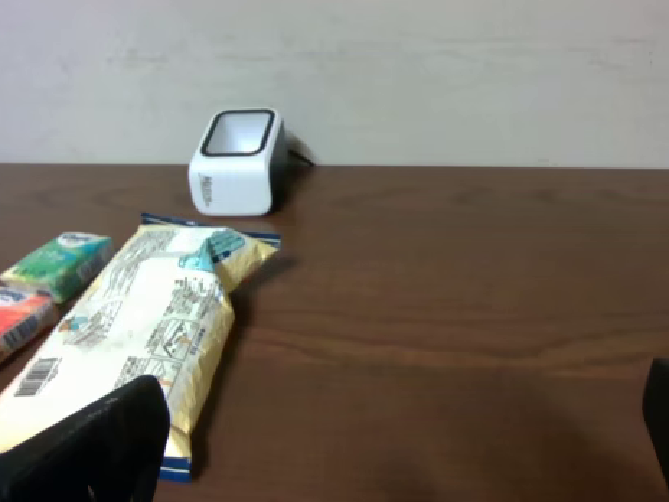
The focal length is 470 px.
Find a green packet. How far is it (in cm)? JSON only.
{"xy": [61, 266], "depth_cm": 38.8}
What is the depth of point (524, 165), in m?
0.595
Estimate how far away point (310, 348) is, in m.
0.337
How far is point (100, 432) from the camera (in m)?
0.072
